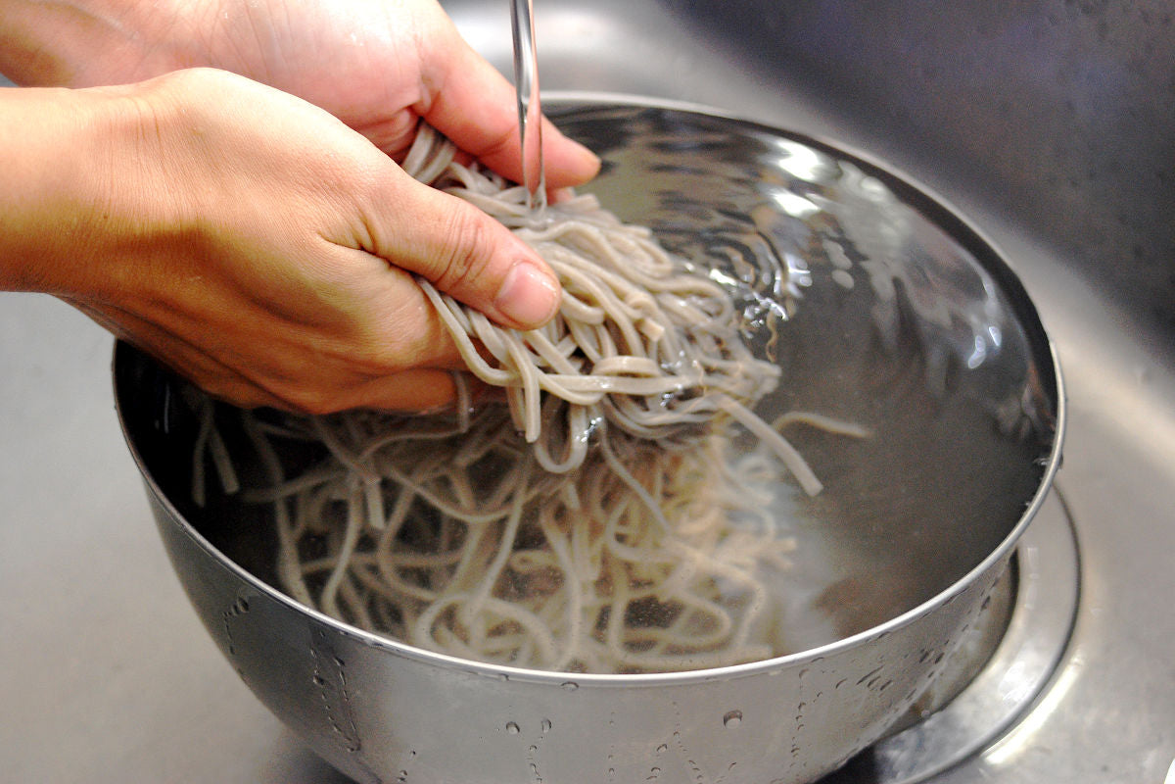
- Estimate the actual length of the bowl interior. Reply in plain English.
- around 27.9 cm
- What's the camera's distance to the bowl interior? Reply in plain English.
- The bowl interior sits about 48.6 cm away.
